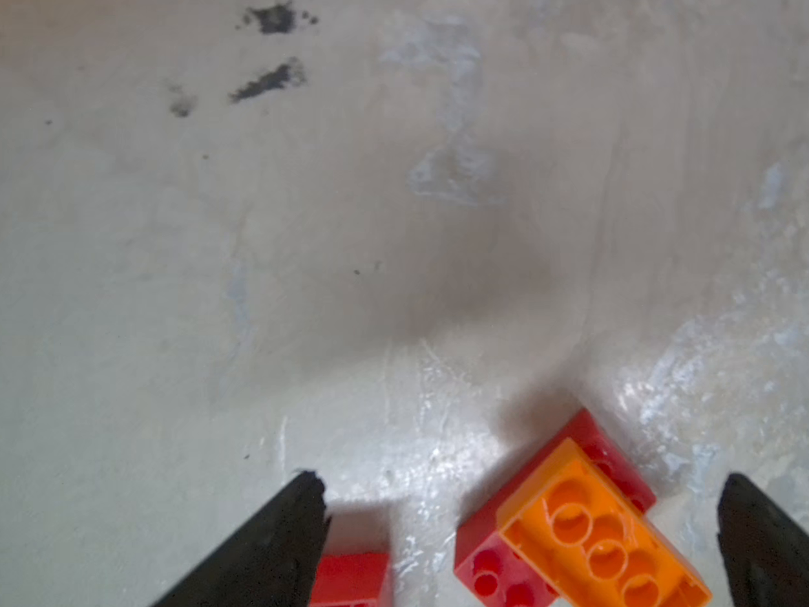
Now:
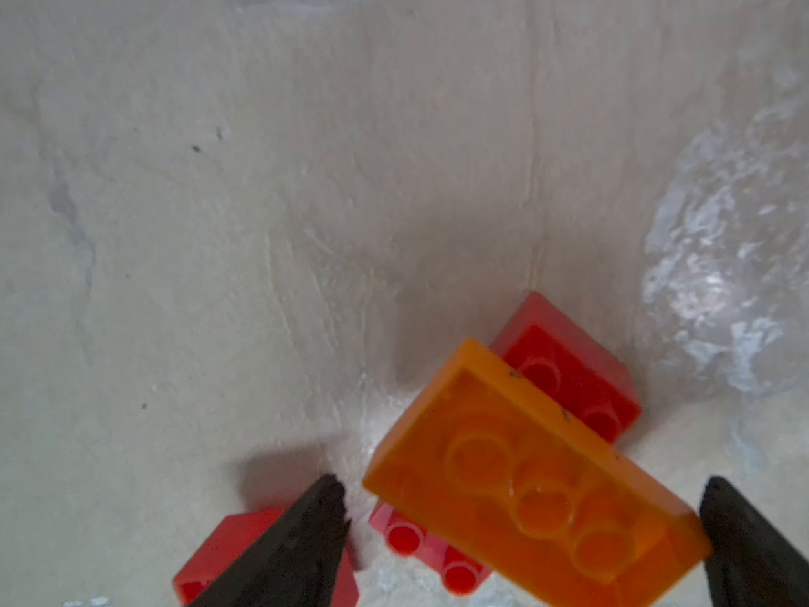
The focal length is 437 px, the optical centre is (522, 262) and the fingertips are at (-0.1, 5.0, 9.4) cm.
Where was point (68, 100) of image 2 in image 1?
[270, 222]
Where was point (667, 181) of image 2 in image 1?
[665, 346]
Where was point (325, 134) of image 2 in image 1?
[452, 279]
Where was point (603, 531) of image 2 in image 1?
[641, 582]
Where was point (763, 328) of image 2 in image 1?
[712, 450]
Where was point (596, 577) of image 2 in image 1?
out of view
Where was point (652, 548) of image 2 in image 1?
[670, 596]
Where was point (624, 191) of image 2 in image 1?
[639, 348]
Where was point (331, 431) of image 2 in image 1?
[398, 493]
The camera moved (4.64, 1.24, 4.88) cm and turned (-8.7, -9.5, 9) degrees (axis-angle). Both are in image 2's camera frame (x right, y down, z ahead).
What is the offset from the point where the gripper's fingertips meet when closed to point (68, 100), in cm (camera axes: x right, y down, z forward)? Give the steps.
Match in image 1: (270, 222)
Lens distortion: small
Corrected for the turn = (270, 222) rotated by (8.7, 9.5, -9) degrees = (347, 192)
Shift in x = 347 - 68 = 279 px
Pixels from centre = 347 - 522 = -175 px
Depth = (focal length * move right - pixels from centre * move ahead) / shift = (437 * 4.64 - (-175) * 4.88) / 279 = (2027.68 - (-854)) / 279 = 2881.68 / 279 = 10.3 cm
Right of the camera ~ -10.7 cm
Down from the camera ~ -3.6 cm
Offset = (right, down, depth) - fingertips = (-10.7, -3.6, 10.3) - (-0.1, 5.0, 9.4) = (-10.6, -8.6, 0.9) cm
Is that point where the fingertips would close? no
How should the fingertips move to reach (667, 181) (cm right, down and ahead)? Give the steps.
Match in image 1: (665, 346)
Lens distortion: small
Corrected for the turn = (665, 346) rotated by (8.7, 9.5, -9) degrees = (755, 252)
Shift in x = 755 - 667 = 88 px
Pixels from centre = 755 - 522 = 233 px
Depth = (focal length * move right - pixels from centre * move ahead) / shift = (437 * 4.64 - 233 * 4.88) / 88 = (2027.68 - 1137.04) / 88 = 890.64 / 88 = 10.1 cm
Right of the camera = (x - centre x) * depth / focal length = (667 - 522) * 10.1 / 437 = 3.4 cm
Down from the camera = (y - centre y) * depth / focal length = (181 - 262) * 10.1 / 437 = -1.9 cm
Offset = (right, down, depth) - fingertips = (3.4, -1.9, 10.1) - (-0.1, 5.0, 9.4) = (3.5, -6.9, 0.7) cm
Is that point where the fingertips would close? no
